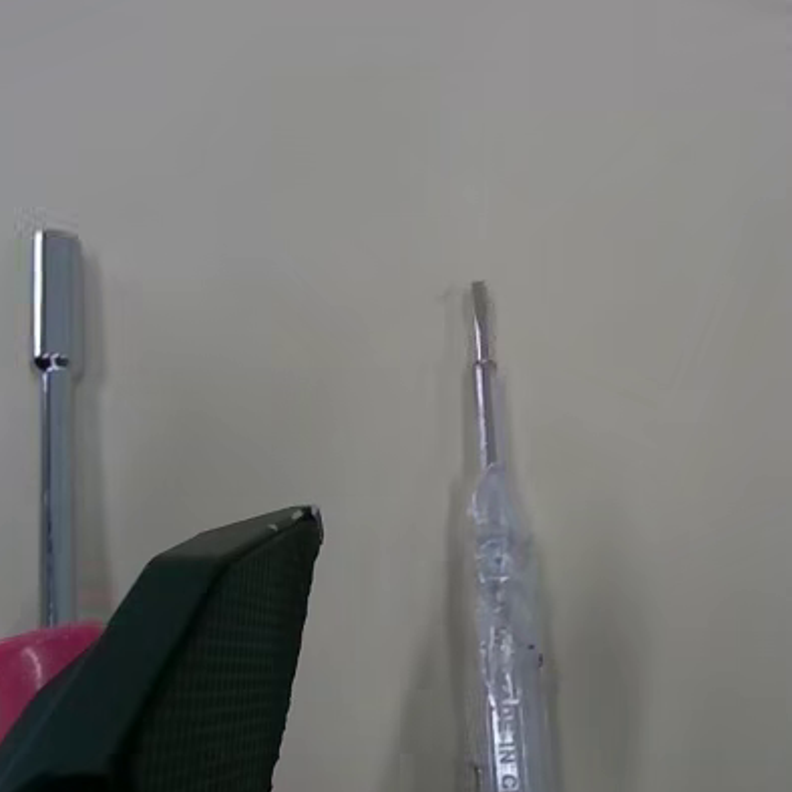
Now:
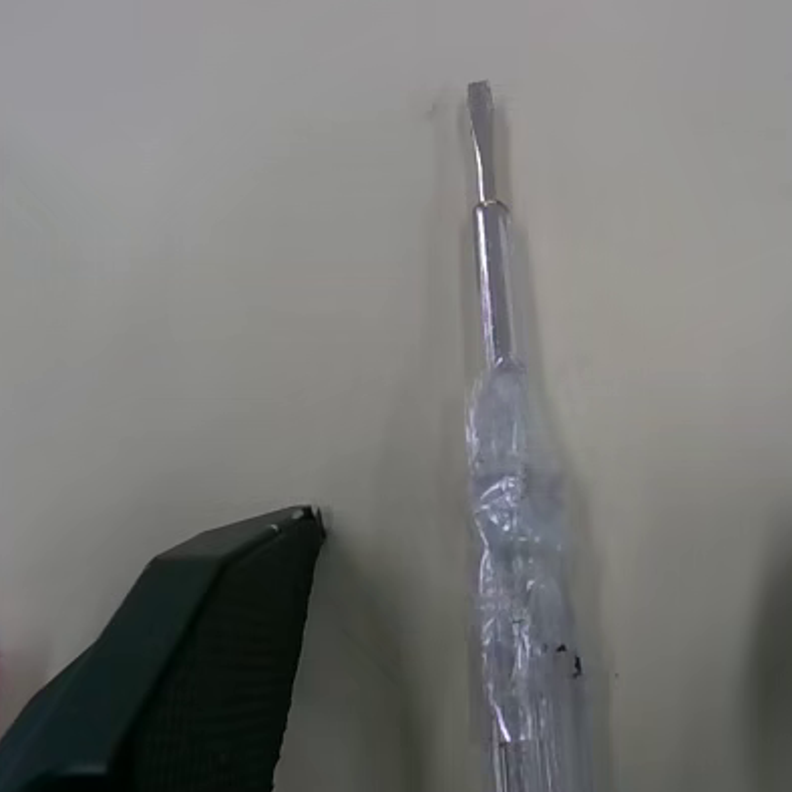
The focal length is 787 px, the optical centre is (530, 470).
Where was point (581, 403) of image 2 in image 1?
[541, 496]
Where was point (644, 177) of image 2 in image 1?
[585, 354]
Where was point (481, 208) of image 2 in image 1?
[479, 364]
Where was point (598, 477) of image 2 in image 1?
[550, 545]
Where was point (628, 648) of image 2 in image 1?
[566, 657]
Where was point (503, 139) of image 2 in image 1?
[494, 322]
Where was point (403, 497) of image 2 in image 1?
[419, 552]
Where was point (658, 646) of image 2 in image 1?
[586, 656]
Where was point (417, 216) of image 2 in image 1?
[435, 367]
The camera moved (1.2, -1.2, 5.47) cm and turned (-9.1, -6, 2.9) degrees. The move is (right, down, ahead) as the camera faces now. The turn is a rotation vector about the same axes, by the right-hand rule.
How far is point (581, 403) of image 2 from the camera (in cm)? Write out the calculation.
Same point in image 1: (541, 496)
Lens distortion: small
With the camera's turn undone = (541, 496) rotated by (9.1, 6, -2.9) degrees = (623, 367)
Shift in x = 623 - 581 = 42 px
Pixels from centre = 623 - 530 = 93 px
Depth = (focal length × move right - pixels from centre × move ahead) / shift = (787 × 1.2 - 93 × 5.47) / 42 = (944.4 - 508.71) / 42 = 435.69 / 42 = 10.4 cm
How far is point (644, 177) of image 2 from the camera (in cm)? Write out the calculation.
Same point in image 1: (585, 354)
Lens distortion: small
With the camera's turn undone = (585, 354) rotated by (9.1, 6, -2.9) degrees = (663, 215)
Shift in y = 215 - 177 = 38 px
Pixels from centre = 215 - 470 = -255 px
Depth = (focal length × move down - pixels from centre × move ahead) / shift = (787 × (-1.2) - (-255) × 5.47) / 38 = (-944.4 - (-1394.85)) / 38 = 450.45 / 38 = 11.9 cm
